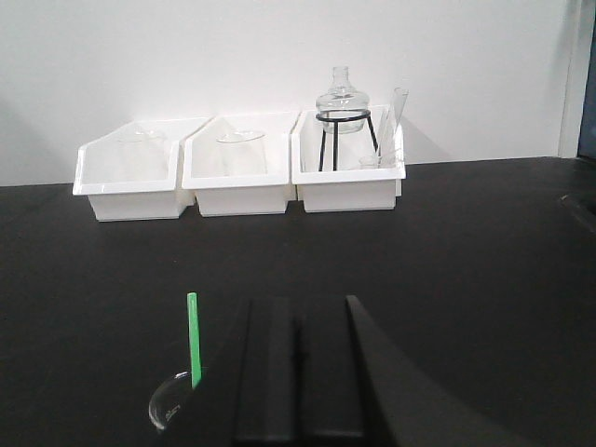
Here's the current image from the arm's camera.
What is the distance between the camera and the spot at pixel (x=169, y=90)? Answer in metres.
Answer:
0.828
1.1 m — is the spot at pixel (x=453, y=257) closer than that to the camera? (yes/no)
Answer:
Yes.
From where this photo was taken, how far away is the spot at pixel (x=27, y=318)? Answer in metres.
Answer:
0.473
